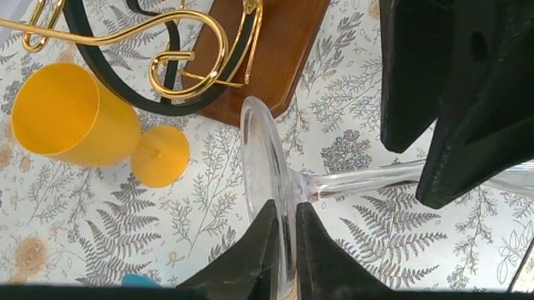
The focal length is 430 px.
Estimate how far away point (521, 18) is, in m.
0.090
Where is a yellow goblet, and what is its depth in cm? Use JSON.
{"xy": [68, 119], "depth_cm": 39.7}
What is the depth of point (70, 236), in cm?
50.2
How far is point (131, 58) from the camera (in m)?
0.544
